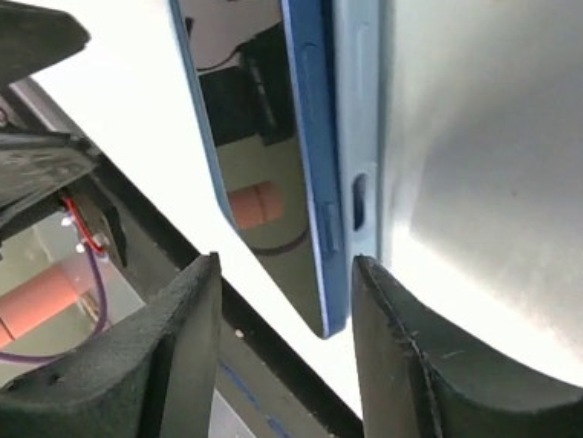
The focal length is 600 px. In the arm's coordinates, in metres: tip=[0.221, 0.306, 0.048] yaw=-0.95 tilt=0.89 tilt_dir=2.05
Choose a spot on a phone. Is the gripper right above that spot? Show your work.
Phone: pixel (291, 54)
Where the gripper would land: (327, 238)
Offset right in the picture ≈ -0.013 m
Offset up in the picture ≈ 0.050 m
Picture right, in the arm's axes = (cos(yaw), sin(yaw)) = (cos(-0.95), sin(-0.95)) = (0.582, -0.813)
Picture up, in the arm's axes = (-sin(yaw), cos(yaw)) = (0.813, 0.582)
Move = offset right × picture right + offset up × picture up = -0.013 × (0.582, -0.813) + 0.050 × (0.813, 0.582) = (0.033, 0.040) m
New position = tip + move = (0.221, 0.306) + (0.033, 0.040) = (0.254, 0.346) m
Length of the move = √(0.033² + 0.040²) = 0.052 m
Lined up (within 0.02 m)? 0.052 ≥ 0.02, so no
